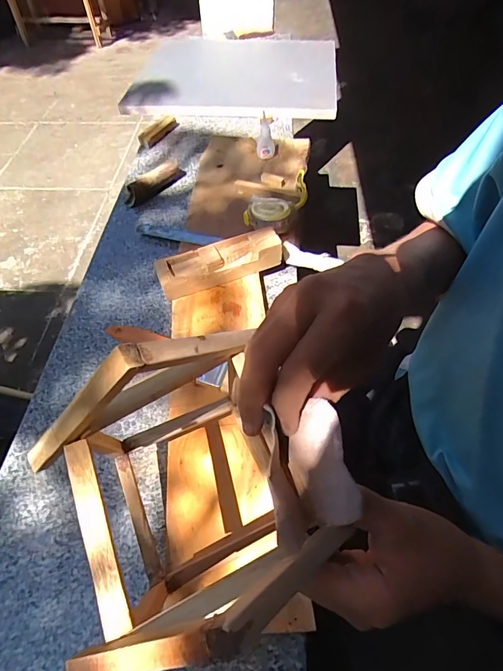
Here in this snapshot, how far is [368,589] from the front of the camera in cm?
19.8

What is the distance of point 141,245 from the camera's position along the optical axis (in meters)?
0.577

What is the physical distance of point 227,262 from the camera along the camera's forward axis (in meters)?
0.484

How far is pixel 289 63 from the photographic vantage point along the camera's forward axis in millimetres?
1060

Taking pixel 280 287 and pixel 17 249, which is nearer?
pixel 280 287

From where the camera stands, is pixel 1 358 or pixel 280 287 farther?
pixel 1 358

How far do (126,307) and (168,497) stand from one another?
0.853 feet

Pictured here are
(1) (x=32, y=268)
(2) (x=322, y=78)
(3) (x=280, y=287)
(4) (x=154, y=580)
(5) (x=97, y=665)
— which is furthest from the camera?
(1) (x=32, y=268)

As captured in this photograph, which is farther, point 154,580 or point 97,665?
point 154,580

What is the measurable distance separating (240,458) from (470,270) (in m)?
0.253

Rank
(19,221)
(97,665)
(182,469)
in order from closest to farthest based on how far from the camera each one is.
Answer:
(97,665), (182,469), (19,221)

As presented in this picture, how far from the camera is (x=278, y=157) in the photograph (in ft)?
2.254

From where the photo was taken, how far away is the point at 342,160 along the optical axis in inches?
73.71

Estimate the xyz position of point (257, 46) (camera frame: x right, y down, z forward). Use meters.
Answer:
(0.017, -0.777, 1.034)

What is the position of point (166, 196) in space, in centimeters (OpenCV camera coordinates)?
(-14.4, -23.5, 65.4)

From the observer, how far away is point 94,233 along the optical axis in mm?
2002

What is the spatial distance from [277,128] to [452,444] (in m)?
0.684

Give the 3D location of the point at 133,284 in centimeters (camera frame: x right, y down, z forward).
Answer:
(-16.3, -7.0, 53.1)

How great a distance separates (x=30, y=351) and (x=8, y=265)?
0.577m

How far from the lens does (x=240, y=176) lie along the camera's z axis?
663 mm

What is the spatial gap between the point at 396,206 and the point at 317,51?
0.733 m

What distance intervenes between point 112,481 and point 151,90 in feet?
2.770

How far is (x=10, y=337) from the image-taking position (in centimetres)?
161.0
